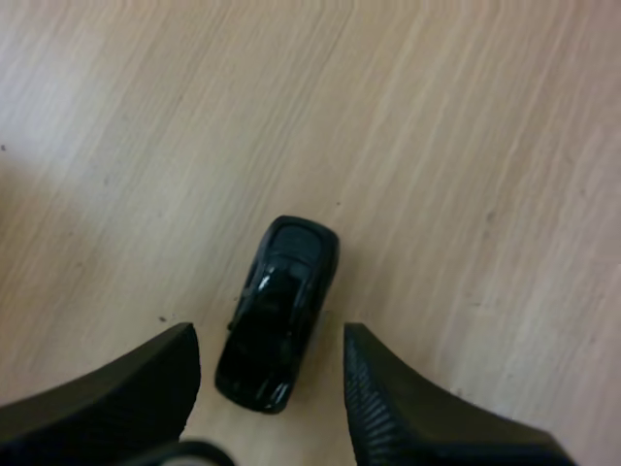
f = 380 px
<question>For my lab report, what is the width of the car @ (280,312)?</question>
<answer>27 millimetres</answer>
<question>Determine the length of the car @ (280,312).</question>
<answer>67 millimetres</answer>
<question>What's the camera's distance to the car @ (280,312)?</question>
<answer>125 millimetres</answer>
